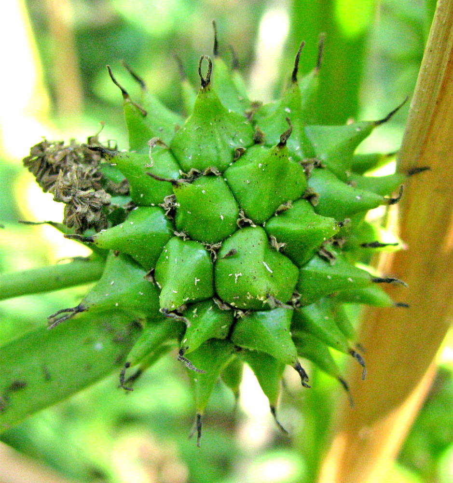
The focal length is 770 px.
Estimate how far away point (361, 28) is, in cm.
7.0
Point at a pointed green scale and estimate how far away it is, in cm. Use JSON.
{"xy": [210, 132], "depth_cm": 5.6}
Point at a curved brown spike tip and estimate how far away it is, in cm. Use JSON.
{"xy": [296, 63], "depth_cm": 5.7}
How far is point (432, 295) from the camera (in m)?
0.060
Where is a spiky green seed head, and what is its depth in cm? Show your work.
Location: (226, 230)
Edge pixels: (41, 143), (389, 305)
Span in the image = √((389 - 41)² + (305 - 143)²) = 384 px
Actual span ≈ 2.8 cm
Distance = focal length · actual span / span in the image = 770 · 2.8 / 384 = 5.6 cm
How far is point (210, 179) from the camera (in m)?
0.056
